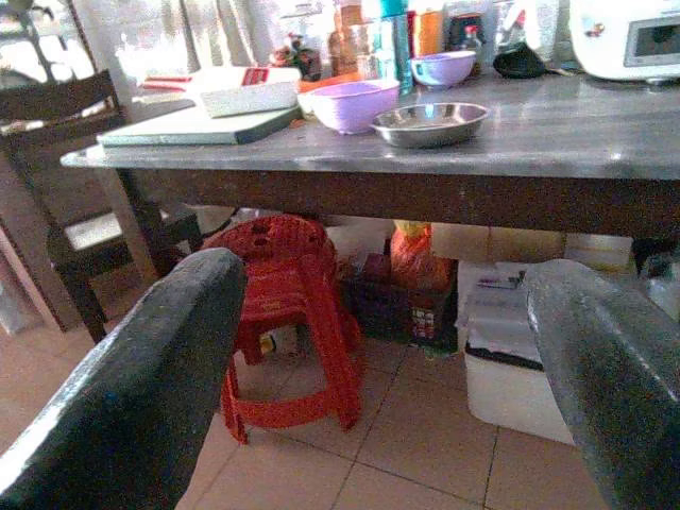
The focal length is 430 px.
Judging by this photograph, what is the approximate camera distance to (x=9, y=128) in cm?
124.6

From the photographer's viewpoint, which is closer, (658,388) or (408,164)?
(658,388)

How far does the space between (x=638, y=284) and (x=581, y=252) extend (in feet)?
0.387

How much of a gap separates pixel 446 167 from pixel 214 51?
104.5 centimetres

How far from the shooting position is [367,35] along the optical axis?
814mm

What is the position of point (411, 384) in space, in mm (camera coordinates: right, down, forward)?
(180, 346, 1101)

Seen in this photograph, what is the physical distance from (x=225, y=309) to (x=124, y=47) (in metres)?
1.664

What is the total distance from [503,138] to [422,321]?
0.760 meters

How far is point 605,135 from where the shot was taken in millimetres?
472

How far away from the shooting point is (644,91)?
2.082 ft

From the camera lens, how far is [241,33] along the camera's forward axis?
1.202 metres

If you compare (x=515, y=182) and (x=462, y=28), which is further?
(x=462, y=28)

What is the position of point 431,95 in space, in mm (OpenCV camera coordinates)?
(175, -298, 828)

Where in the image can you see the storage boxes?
(531, 352)

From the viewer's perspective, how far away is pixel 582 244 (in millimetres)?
896

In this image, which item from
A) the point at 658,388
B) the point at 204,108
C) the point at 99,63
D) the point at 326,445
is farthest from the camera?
the point at 99,63

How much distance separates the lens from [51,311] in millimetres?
1485

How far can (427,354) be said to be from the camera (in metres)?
1.191
